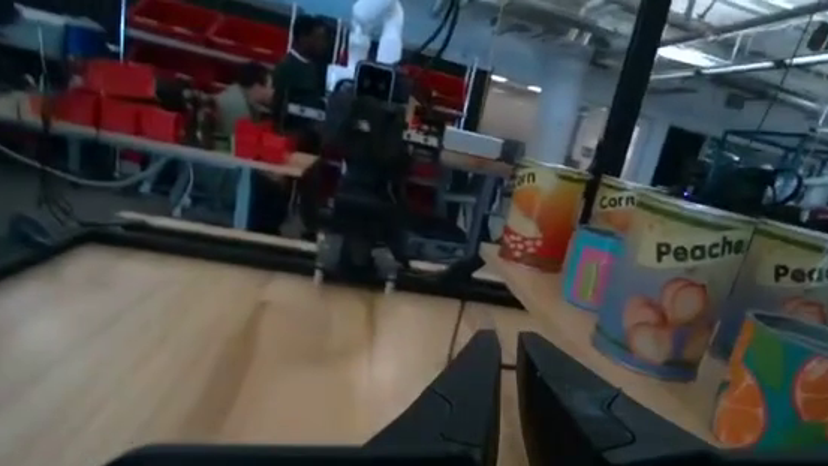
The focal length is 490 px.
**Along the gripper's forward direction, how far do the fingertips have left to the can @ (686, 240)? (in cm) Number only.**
15.5

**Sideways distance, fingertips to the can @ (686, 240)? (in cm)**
right by 10.5

